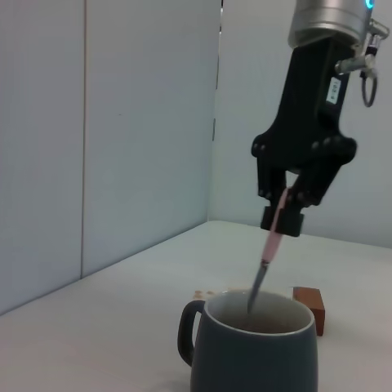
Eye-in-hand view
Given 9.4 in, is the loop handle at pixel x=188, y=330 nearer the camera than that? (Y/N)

N.

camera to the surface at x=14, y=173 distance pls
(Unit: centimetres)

Maybe 52.2 cm.

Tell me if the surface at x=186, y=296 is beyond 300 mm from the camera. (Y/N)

Y.

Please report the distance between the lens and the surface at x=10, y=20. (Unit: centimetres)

About 49.3 cm.

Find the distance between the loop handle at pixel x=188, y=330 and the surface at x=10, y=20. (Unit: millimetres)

roughly 344 mm

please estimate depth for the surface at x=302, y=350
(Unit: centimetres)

That's 33.0 cm.

